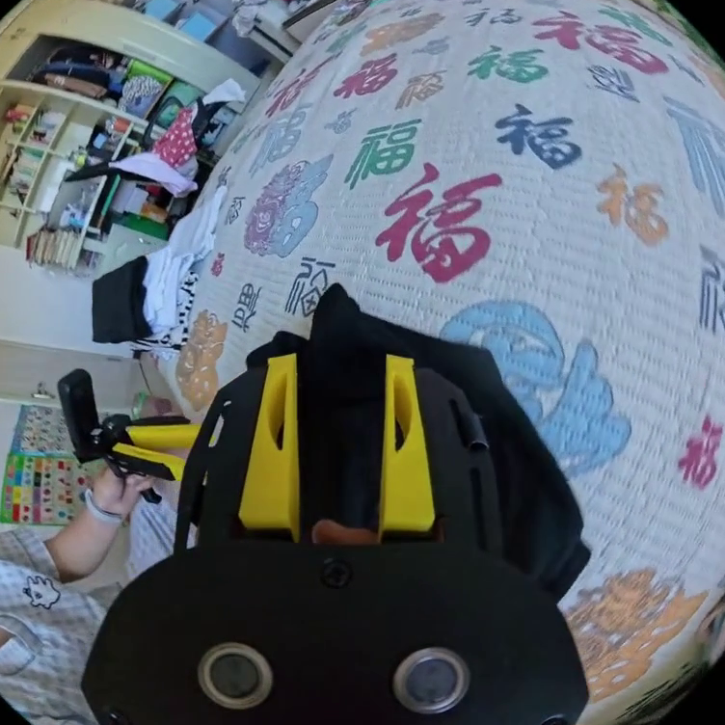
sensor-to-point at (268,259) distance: 33.0 centimeters
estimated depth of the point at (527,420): 14.3 centimeters
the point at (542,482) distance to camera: 13.3 centimeters
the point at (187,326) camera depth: 46.1 centimeters
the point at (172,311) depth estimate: 42.4 centimeters
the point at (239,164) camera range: 45.4 centimeters
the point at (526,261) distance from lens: 15.1 centimeters
